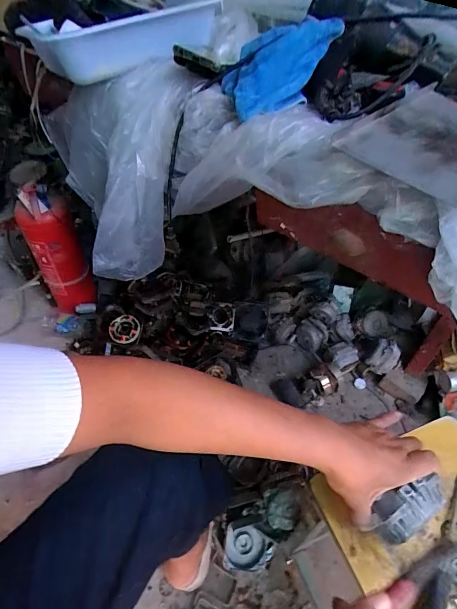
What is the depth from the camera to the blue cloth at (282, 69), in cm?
52.4
